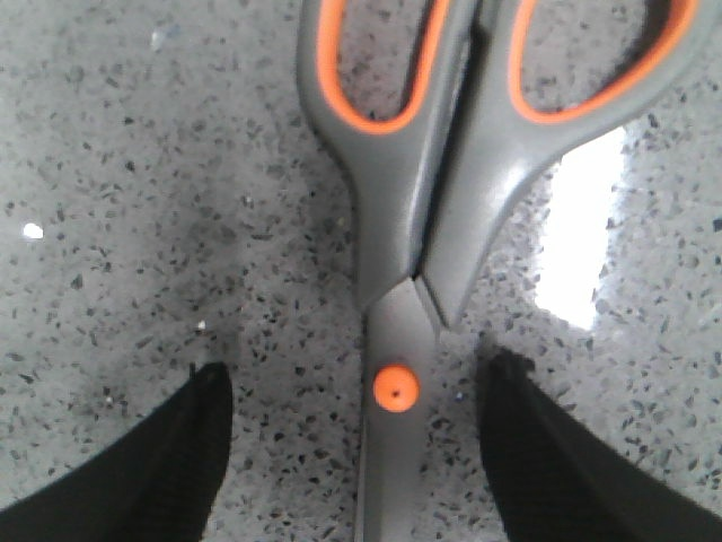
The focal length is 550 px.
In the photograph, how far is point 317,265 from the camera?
0.429 feet

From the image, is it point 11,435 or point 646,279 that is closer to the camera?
point 646,279

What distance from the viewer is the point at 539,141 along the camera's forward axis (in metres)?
0.112

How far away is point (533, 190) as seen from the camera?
124 millimetres

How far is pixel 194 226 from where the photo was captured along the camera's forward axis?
0.133 meters

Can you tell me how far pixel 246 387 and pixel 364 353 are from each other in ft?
0.103

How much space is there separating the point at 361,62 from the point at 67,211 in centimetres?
8.0

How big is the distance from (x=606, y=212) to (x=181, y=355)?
104 millimetres

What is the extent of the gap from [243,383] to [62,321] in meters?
0.048

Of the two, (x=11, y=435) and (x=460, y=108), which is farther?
(x=11, y=435)

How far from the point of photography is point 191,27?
0.424ft

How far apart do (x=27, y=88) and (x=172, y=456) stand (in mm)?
103

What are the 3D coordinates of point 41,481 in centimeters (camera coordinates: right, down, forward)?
(-8.2, 6.0, 14.4)

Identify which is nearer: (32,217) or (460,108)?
(460,108)

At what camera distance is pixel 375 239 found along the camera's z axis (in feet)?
0.398

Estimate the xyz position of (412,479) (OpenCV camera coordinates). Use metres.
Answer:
(0.012, 0.054, 0.131)

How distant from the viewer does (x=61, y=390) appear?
141 millimetres

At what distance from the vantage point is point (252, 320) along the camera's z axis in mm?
133

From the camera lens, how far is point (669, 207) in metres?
0.120

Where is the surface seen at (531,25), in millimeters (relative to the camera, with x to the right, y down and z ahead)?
(37, -48, 121)

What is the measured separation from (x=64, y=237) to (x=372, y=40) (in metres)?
0.088
